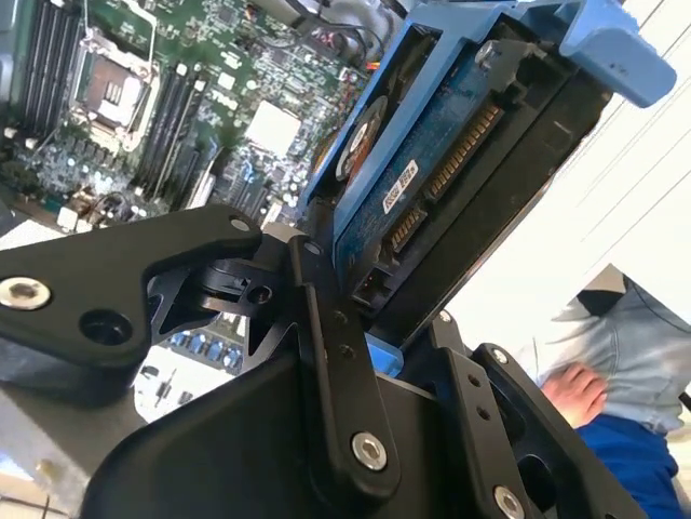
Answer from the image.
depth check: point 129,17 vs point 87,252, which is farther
point 129,17
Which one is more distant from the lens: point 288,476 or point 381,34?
point 381,34
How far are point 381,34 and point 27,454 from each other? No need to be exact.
453 mm
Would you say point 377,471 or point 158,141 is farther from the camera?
point 158,141
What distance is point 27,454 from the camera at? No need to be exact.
62 mm
